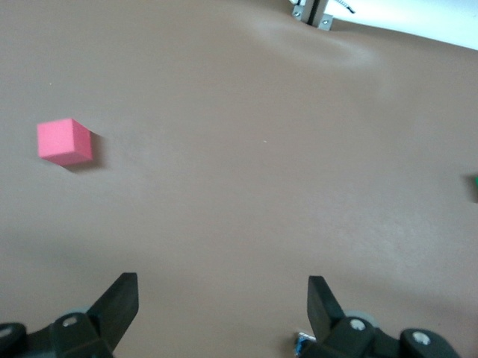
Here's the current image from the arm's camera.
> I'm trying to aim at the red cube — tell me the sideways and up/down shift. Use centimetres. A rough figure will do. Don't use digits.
twenty-eight centimetres left, ten centimetres up
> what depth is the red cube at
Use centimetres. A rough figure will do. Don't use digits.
forty-seven centimetres
